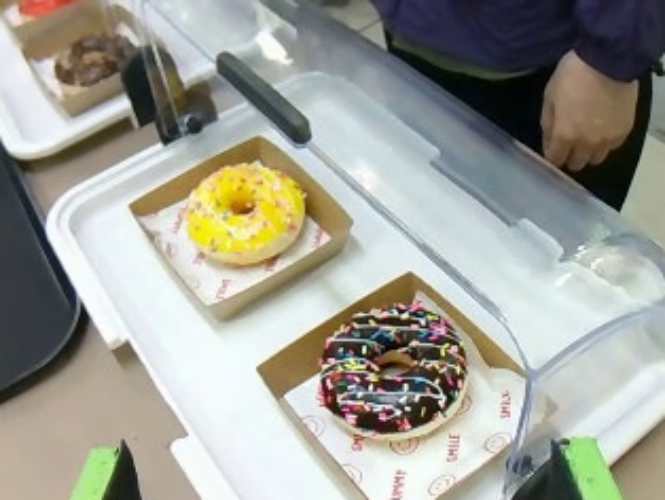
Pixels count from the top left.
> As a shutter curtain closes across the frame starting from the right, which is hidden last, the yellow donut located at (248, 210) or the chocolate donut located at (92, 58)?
The chocolate donut
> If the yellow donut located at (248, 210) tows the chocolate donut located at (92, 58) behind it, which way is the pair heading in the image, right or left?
Right
